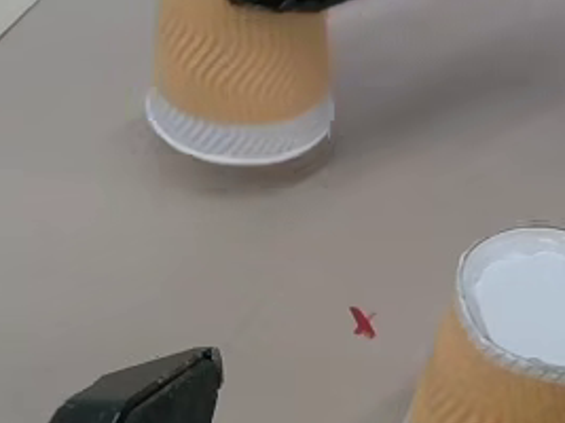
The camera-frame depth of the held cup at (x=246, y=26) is 31.5 centimeters.
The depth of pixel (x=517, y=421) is 20.0 centimeters.
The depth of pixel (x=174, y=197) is 35.6 centimeters.
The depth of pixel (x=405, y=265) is 32.5 centimeters.
